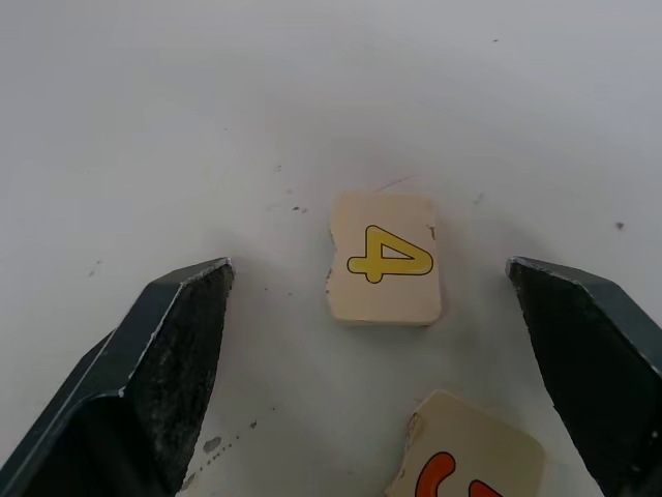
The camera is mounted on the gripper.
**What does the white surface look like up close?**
It is mostly plain, with scattered small dark specks and smudges.

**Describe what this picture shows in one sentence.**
Two dark gripper fingers reach over a scuffed white surface on which a beige tile with a yellow number 4 lies between them, with another beige tile with a red-orange marking partly in view at the bottom.

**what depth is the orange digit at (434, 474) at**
8 centimetres.

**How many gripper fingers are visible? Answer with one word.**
Two

